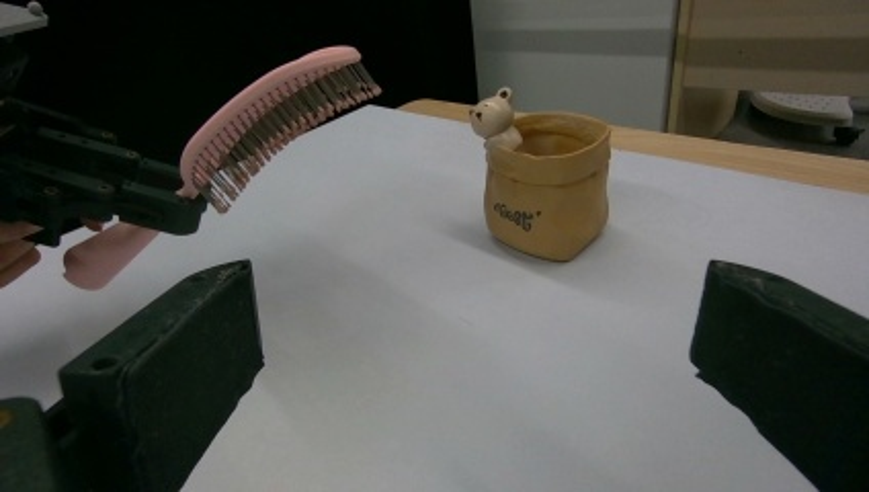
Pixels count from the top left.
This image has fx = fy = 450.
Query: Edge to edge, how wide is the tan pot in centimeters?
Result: 7.5 centimeters
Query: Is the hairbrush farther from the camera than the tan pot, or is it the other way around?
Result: the tan pot
